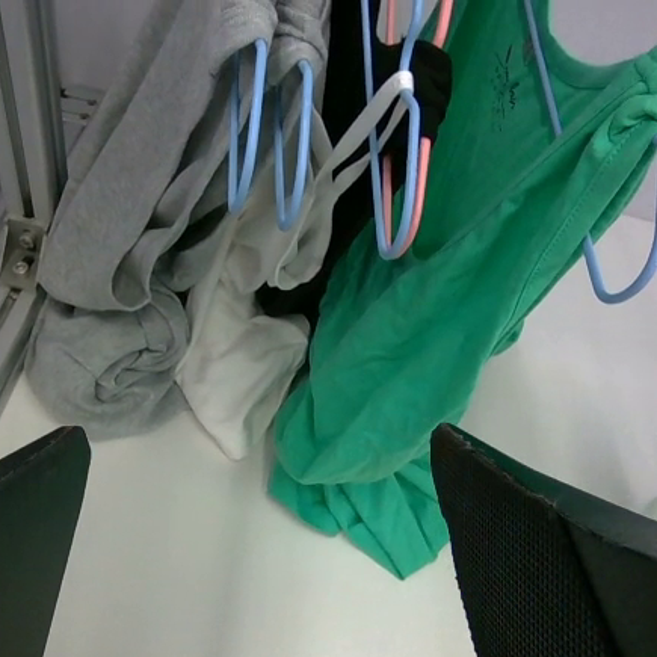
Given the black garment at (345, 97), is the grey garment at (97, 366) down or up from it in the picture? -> down
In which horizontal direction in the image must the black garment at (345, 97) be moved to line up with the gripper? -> left
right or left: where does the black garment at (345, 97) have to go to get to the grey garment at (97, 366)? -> left
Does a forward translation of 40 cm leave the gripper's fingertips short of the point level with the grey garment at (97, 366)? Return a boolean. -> False
